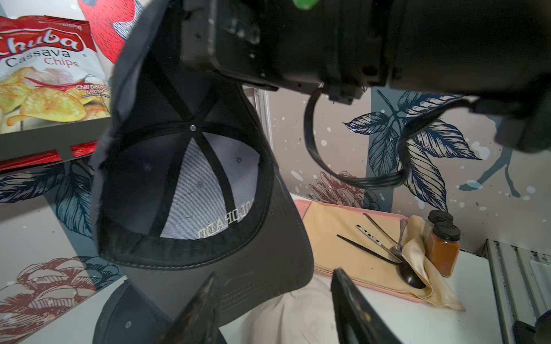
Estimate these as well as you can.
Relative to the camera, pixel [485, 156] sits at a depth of 0.451 m.
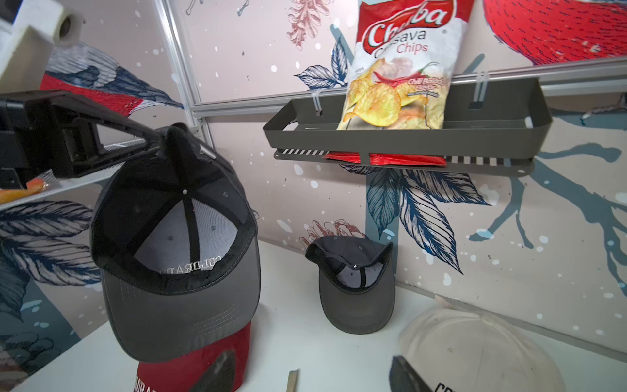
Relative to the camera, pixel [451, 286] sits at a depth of 0.519 m.
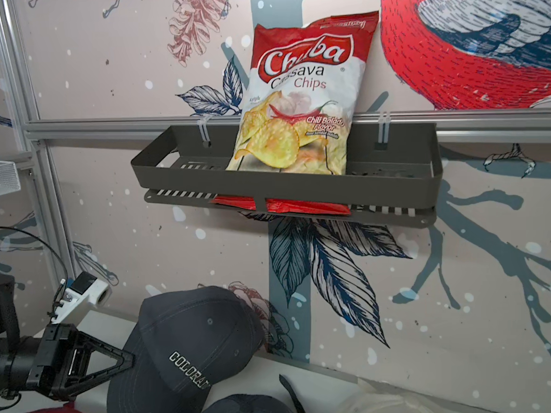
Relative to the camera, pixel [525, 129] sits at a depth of 0.387 m.
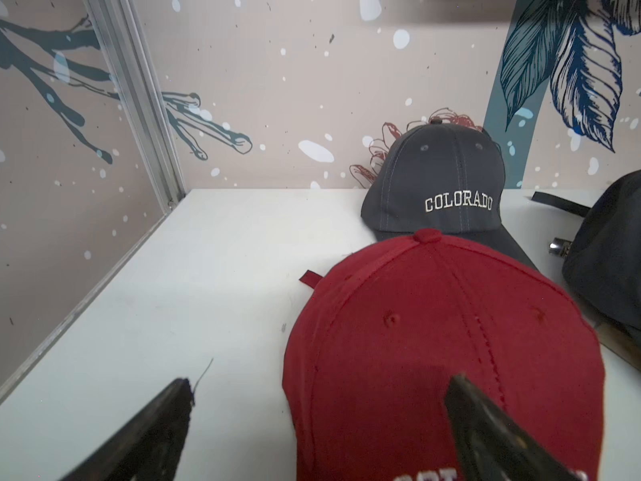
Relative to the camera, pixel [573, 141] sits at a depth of 0.462 m.
